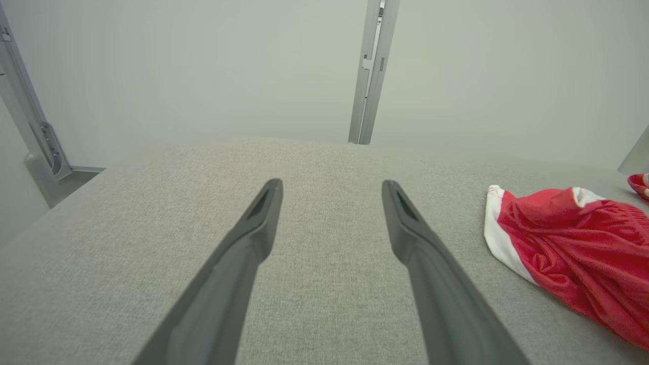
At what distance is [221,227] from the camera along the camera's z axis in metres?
0.26

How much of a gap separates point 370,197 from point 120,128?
893 millimetres

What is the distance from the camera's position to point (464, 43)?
25.77 inches

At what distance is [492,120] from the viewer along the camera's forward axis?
0.76m

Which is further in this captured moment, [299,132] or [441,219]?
[299,132]

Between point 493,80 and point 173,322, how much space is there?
0.89m

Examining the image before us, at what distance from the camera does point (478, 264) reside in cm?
24.2

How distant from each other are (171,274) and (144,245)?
0.05 m

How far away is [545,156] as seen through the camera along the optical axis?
0.82m

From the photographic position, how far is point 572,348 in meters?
0.18

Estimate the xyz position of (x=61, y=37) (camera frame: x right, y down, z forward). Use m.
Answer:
(-0.749, -0.385, 0.648)

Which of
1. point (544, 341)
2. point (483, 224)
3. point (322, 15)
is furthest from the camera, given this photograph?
point (322, 15)

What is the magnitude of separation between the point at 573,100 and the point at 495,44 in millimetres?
337

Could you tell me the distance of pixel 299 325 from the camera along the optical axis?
185 mm

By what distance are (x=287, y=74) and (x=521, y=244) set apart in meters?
0.66

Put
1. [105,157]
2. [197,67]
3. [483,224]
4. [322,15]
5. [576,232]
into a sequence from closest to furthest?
[576,232], [483,224], [322,15], [197,67], [105,157]

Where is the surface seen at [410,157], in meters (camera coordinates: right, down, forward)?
(0.153, -0.028, 0.439)

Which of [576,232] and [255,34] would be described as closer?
[576,232]

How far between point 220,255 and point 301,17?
2.304 feet

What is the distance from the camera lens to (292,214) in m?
0.28

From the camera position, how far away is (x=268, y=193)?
94 mm

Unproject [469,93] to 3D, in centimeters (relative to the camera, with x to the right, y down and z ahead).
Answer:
(42.9, -23.7, 72.0)

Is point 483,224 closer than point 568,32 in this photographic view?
Yes
